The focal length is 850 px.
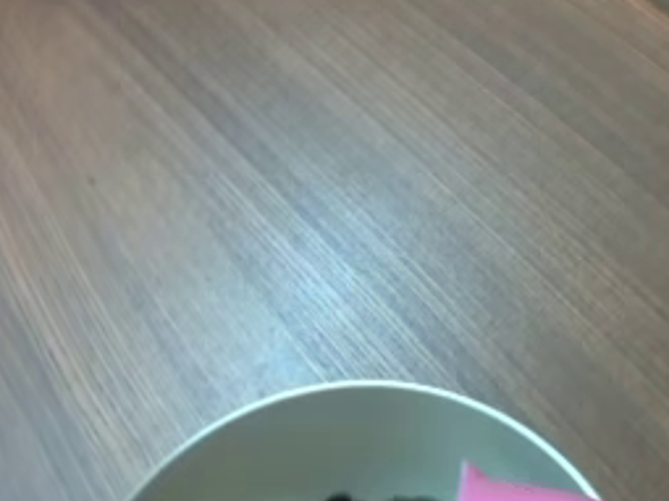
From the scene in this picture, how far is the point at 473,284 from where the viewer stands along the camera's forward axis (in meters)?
0.396

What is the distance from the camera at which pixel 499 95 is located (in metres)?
0.459

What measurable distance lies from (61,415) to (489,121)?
255 millimetres

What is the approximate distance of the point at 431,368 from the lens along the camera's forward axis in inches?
14.80

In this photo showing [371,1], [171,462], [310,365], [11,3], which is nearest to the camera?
[171,462]

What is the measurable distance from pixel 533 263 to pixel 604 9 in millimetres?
178

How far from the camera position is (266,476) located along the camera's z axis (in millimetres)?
289

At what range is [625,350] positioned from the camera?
0.361 m

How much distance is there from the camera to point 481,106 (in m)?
0.457

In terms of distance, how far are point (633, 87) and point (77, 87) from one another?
317mm

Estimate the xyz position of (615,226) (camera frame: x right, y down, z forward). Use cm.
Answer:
(13.6, -1.2, 39.8)

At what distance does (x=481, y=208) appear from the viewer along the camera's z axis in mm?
419

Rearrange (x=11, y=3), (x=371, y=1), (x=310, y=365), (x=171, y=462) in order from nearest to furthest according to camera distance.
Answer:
(x=171, y=462)
(x=310, y=365)
(x=371, y=1)
(x=11, y=3)

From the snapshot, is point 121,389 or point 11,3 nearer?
point 121,389

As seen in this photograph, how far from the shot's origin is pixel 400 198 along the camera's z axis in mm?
433

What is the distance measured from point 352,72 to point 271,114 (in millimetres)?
52

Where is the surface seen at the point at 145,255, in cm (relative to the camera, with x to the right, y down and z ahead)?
(-9.2, 0.3, 44.4)

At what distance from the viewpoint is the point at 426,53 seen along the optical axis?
0.487 metres

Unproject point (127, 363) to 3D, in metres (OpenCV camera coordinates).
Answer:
(-0.094, 0.053, 0.409)

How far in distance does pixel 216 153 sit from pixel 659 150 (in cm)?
23.3

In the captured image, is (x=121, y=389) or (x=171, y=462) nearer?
(x=171, y=462)

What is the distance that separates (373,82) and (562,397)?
215 millimetres
